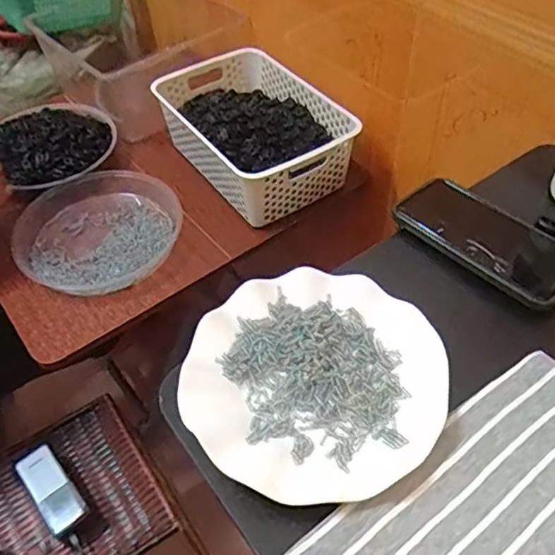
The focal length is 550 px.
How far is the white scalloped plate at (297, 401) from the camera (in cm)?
40.3
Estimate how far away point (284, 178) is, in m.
0.828
